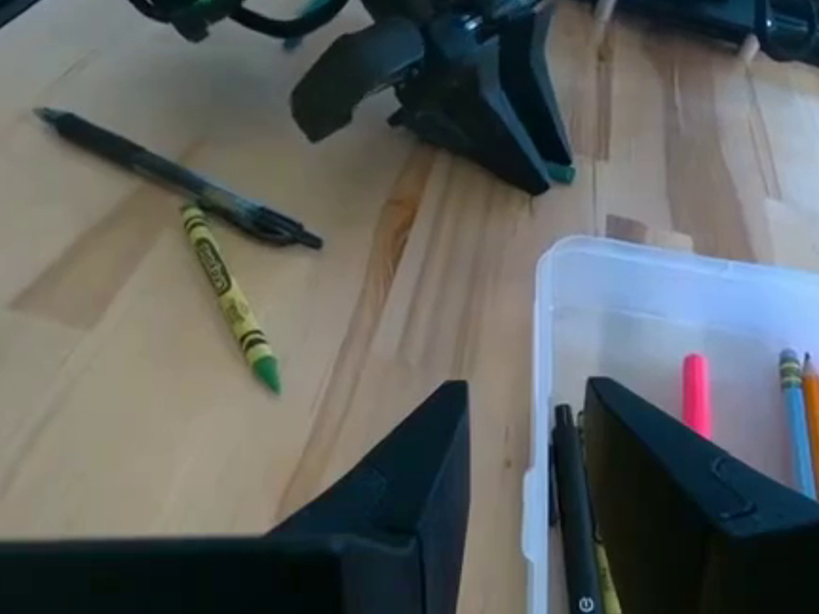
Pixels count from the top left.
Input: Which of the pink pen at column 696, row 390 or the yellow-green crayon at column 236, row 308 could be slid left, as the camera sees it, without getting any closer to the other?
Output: the yellow-green crayon
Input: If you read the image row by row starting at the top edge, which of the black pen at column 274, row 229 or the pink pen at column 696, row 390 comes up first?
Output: the black pen
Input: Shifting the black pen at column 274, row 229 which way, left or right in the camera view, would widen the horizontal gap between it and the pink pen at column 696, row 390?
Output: left
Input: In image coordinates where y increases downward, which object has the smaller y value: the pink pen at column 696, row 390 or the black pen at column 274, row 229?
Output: the black pen
